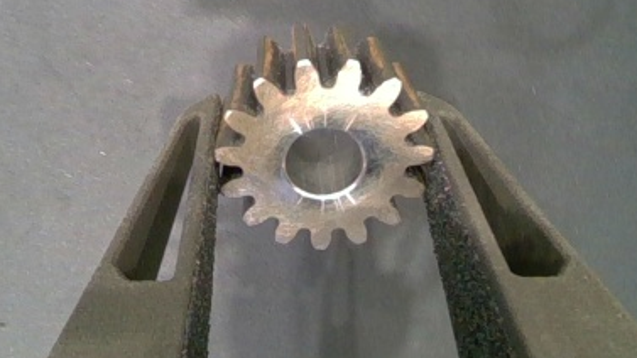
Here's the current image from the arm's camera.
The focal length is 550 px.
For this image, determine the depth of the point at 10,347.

The point at 10,347 sits about 23.4 cm away.

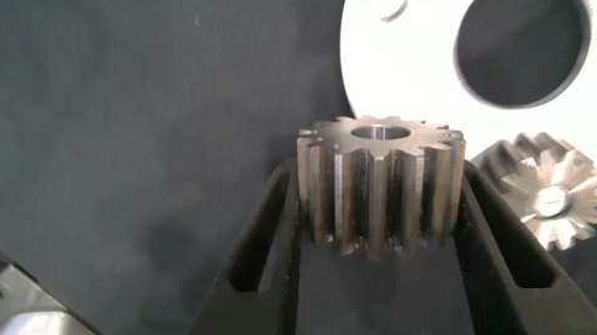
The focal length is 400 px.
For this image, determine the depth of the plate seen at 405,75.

The plate seen at 405,75 sits about 16.2 cm away.

